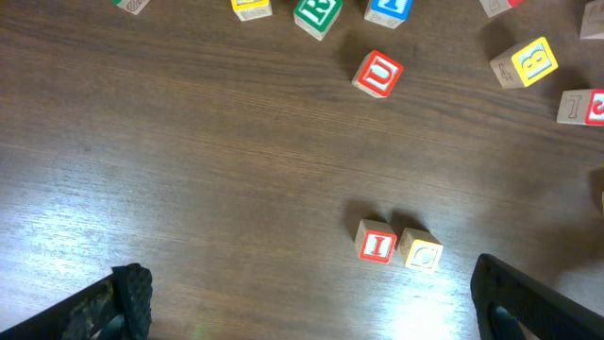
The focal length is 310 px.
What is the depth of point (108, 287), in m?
0.08
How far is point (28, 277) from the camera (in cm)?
33.7
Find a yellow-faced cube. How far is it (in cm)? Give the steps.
Position in the image: (420, 246)
Opposite edges: (414, 268), (425, 232)
Apparent span = sqrt((425 - 414)**2 + (268 - 232)**2) = 38 px
Real span ~ 3.7 cm
Distance = focal length * real span / apparent span = 310 * 3.7 / 38 = 30.2 cm
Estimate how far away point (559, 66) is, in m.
0.29
